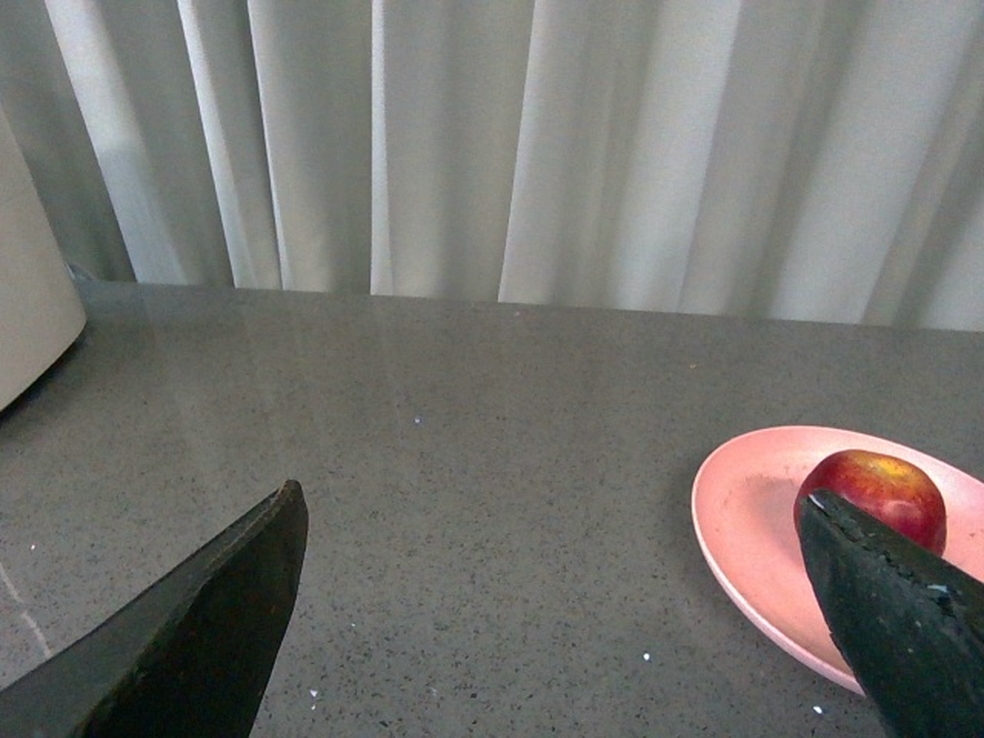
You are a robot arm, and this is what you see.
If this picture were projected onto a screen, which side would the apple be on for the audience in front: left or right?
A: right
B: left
A
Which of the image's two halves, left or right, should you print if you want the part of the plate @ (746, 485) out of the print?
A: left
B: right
A
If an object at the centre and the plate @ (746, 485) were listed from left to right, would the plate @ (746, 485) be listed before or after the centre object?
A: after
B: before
A
